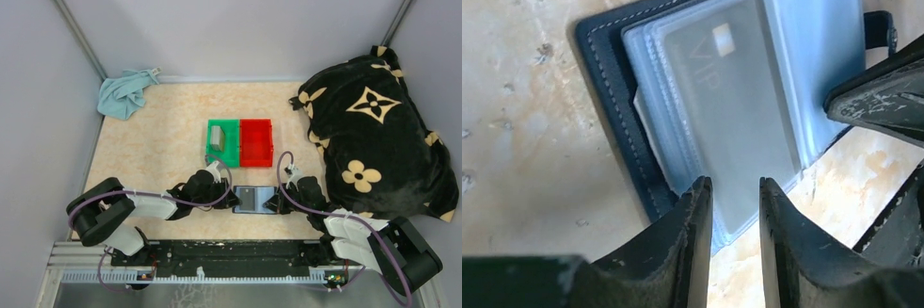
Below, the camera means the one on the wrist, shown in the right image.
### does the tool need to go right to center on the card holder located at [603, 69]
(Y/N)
N

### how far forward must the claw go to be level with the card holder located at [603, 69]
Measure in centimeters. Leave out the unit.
1.7

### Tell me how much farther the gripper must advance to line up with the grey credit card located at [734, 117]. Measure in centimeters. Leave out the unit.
2.9

